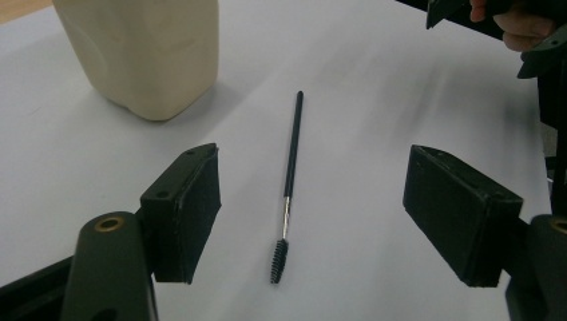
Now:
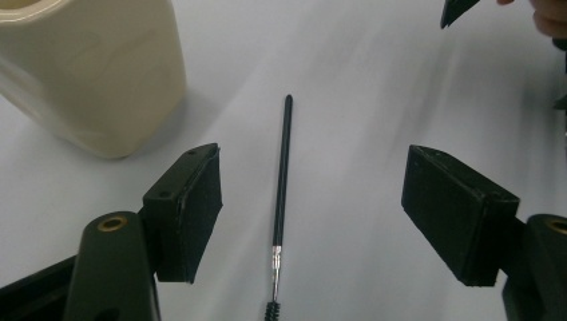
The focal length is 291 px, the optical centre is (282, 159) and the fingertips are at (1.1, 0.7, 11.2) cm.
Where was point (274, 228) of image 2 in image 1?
[285, 182]
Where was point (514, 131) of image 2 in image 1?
[498, 135]
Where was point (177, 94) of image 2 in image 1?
[209, 80]
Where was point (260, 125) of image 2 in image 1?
[274, 112]
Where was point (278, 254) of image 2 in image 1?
[288, 204]
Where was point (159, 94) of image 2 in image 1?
[197, 74]
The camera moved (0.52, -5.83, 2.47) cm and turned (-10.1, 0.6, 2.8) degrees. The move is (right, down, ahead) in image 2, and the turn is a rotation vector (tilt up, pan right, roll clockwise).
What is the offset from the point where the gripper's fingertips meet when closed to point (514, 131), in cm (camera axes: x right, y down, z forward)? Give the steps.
In image 1: (498, 135)
Lens distortion: small
Without the rotation = (498, 135) rotated by (10.1, -0.6, -2.8) degrees = (498, 72)
Shift in y = 72 - 131 = -59 px
Pixels from centre = 72 - 159 = -87 px
Depth = (focal length * move down - pixels from centre * move ahead) / shift = (291 * (-5.83) - (-87) * 2.47) / (-59) = (-1696.53 - (-214.89)) / (-59) = -1481.64 / (-59) = 25.1 cm
Right of the camera: about 20.3 cm
Down from the camera: about -2.5 cm
From the fingertips = (right, down, depth) - fingertips = (20.3, -2.5, 25.1) - (1.1, 0.7, 11.2) = (19.2, -3.2, 13.9) cm
Between the fingers? no
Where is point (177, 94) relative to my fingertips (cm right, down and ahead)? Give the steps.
In image 1: (209, 80)
Lens distortion: small
Without the rotation = (209, 80) rotated by (10.1, -0.6, -2.8) degrees = (195, 25)
Shift in y = 25 - 94 = -69 px
Pixels from centre = 25 - 159 = -134 px
Depth = (focal length * move down - pixels from centre * move ahead) / shift = (291 * (-5.83) - (-134) * 2.47) / (-69) = (-1696.53 - (-330.98)) / (-69) = -1365.55 / (-69) = 19.8 cm
Right of the camera = (x - centre x) * depth / focal length = (177 - 282) * 19.8 / 291 = -7.1 cm
Down from the camera = (y - centre y) * depth / focal length = (94 - 159) * 19.8 / 291 = -4.4 cm
From the fingertips = (right, down, depth) - fingertips = (-7.1, -4.4, 19.8) - (1.1, 0.7, 11.2) = (-8.2, -5.1, 8.6) cm
Between the fingers? no
